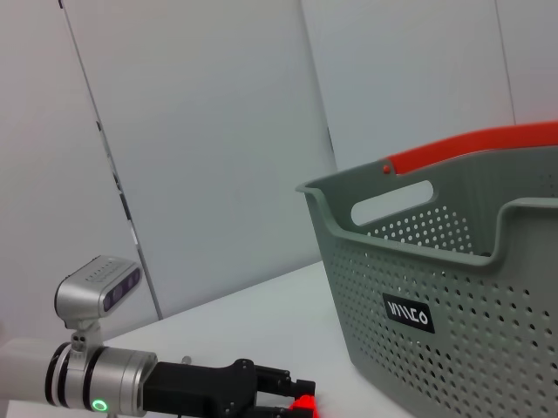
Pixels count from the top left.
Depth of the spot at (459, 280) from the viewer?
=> The camera is separated from the spot at (459, 280) by 32.7cm.
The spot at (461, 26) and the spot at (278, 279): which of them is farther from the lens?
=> Depth comparison of the spot at (461, 26) and the spot at (278, 279): the farther is the spot at (278, 279).
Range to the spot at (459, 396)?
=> The distance between the lens and the spot at (459, 396) is 36.7cm.
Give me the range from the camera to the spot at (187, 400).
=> As far as I can tell, the spot at (187, 400) is 43.6cm from the camera.
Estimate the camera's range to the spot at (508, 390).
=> The distance between the lens and the spot at (508, 390) is 31.8cm.
